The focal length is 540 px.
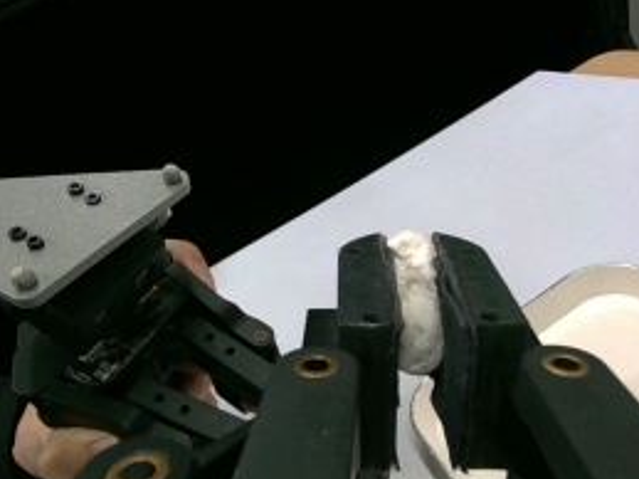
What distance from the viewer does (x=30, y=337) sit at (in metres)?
0.19

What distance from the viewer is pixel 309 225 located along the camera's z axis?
0.56 metres

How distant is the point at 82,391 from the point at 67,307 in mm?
38

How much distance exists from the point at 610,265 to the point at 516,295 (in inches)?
2.40

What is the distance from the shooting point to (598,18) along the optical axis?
1.24 m

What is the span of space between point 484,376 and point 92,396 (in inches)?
5.95

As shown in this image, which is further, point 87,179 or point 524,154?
point 524,154

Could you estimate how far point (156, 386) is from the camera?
188 mm

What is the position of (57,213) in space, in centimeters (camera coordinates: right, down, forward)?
(-7.5, -0.7, 16.1)

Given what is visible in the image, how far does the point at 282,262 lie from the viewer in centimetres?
52.3

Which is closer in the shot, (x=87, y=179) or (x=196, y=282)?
(x=87, y=179)

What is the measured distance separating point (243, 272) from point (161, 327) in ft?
1.14

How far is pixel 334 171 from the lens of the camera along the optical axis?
115.6 centimetres

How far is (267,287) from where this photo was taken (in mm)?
493

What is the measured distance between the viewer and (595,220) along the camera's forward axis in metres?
0.35

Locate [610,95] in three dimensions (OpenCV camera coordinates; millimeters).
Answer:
(279, -138, 494)

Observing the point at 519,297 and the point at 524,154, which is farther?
the point at 524,154
